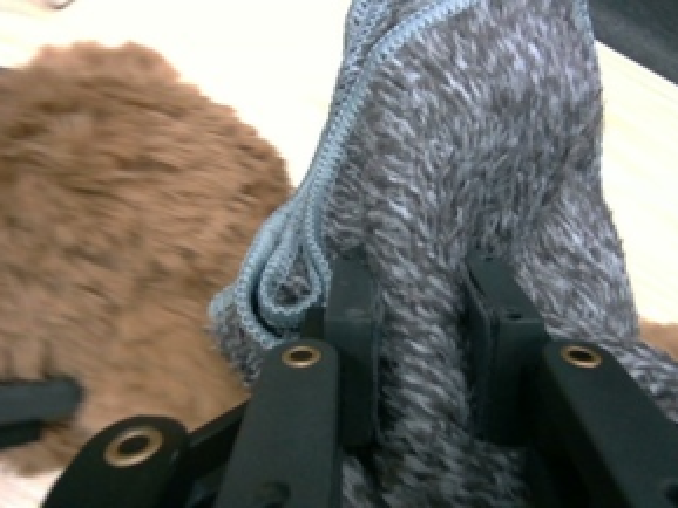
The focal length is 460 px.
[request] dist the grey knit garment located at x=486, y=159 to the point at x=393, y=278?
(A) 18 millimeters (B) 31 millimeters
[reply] B
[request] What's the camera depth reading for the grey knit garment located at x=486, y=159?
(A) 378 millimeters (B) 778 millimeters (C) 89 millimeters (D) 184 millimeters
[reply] C
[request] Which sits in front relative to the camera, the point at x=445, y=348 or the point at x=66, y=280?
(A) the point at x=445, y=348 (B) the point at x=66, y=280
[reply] A
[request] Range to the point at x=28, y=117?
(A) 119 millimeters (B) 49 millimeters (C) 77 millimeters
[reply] A
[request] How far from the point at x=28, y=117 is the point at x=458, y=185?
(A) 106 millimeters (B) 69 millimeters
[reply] A
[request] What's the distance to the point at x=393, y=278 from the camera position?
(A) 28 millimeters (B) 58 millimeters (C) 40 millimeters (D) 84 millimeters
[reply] D
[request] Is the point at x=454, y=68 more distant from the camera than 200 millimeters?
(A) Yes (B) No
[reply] B
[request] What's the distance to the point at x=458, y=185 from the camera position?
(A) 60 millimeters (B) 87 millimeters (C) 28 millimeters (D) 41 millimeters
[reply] B
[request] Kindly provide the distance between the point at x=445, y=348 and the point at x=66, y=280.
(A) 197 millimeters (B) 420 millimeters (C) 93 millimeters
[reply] C
